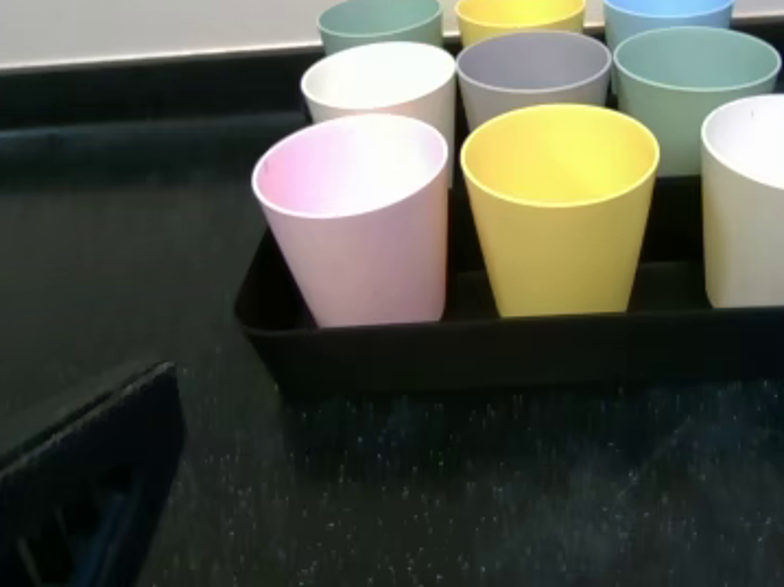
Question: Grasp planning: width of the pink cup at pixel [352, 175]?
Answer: 6.6 cm

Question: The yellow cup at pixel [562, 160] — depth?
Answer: 29.9 cm

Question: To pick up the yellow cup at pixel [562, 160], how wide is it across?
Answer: 6.1 cm

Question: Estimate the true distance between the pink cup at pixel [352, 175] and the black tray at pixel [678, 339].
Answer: 15.0 cm

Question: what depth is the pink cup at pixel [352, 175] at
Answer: 30.7 cm

